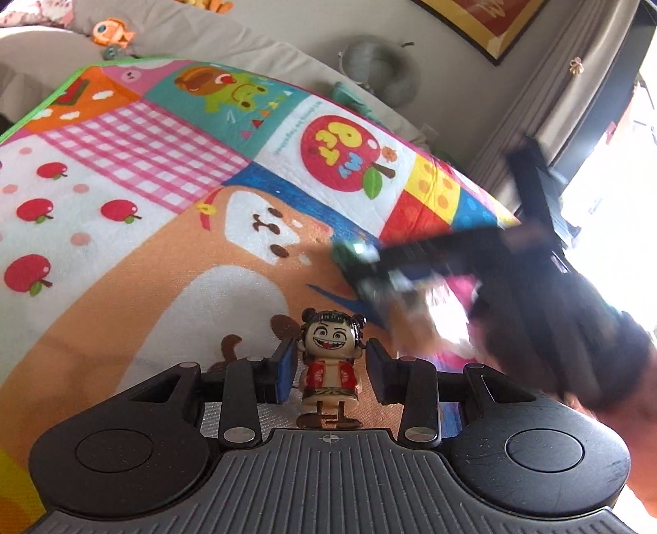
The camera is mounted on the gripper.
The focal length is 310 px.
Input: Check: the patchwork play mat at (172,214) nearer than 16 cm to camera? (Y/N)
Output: N.
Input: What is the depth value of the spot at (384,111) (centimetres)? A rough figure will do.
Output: 98
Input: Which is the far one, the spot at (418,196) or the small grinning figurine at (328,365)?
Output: spot at (418,196)
